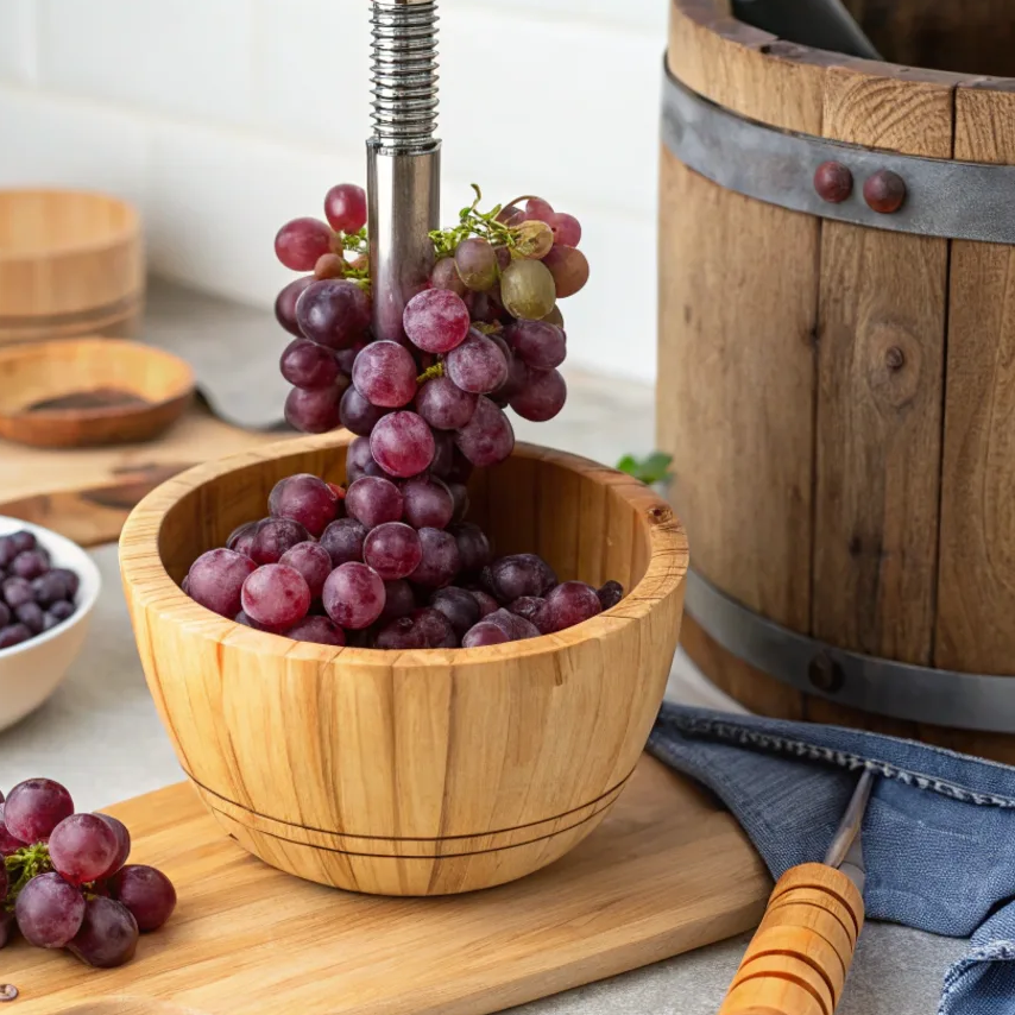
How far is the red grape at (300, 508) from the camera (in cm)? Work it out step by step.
Endpoints: (274, 486), (337, 516)
Real size ≈ 2.6 cm
Apparent size = √((337 − 274)² + (516 − 486)²) = 70 px
Focal length ≈ 3080 px
Depth = focal length × real size / apparent size = 3080 × 2.6 / 70 = 114.4 cm
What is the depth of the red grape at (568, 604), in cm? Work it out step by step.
Endpoints: (536, 623), (597, 593)
Real size ≈ 2.5 cm
Apparent size = √((597 − 536)² + (623 − 593)²) = 68 px
Depth = focal length × real size / apparent size = 3080 × 2.5 / 68 = 113.2 cm
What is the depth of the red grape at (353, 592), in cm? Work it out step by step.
Endpoints: (354, 561), (354, 630)
Real size ≈ 2.4 cm
Apparent size = 630 − 561 = 69 px
Depth = focal length × real size / apparent size = 3080 × 2.4 / 69 = 107.1 cm
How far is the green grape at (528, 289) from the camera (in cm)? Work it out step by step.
Endpoints: (527, 257), (528, 320)
Real size ≈ 2.3 cm
Apparent size = √((528 − 527)² + (320 − 257)²) = 63 px
Depth = focal length × real size / apparent size = 3080 × 2.3 / 63 = 112.4 cm
